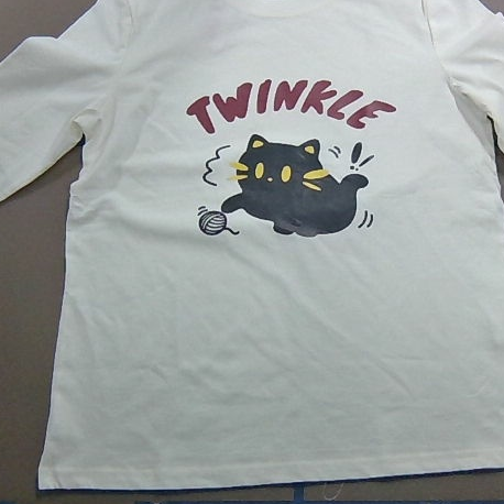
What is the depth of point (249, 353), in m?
0.813
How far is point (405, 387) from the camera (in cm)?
79.7
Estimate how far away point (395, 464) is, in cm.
76.6
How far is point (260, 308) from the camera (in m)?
0.826
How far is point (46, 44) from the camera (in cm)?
91.5
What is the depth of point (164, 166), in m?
0.884
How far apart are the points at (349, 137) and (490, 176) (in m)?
0.169
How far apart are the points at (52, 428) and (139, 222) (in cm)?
23.4
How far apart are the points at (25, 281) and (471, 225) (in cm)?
49.3
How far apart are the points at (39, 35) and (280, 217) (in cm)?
37.7
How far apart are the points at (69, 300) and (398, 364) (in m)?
0.358
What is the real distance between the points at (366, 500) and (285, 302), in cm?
21.8
